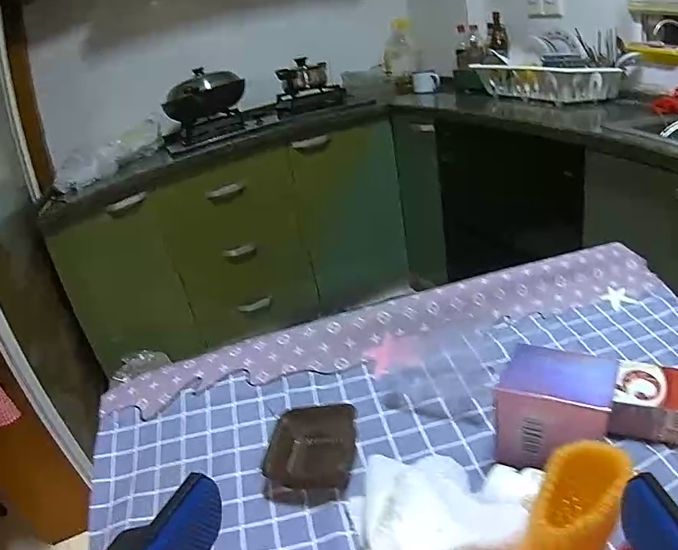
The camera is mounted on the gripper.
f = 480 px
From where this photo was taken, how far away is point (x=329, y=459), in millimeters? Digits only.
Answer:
344
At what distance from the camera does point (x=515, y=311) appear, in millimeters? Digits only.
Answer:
487
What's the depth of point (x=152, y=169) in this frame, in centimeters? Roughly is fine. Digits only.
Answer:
147
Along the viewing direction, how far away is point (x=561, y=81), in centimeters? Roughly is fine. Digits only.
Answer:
123
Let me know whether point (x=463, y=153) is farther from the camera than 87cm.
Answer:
yes
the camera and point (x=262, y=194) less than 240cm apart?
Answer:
yes
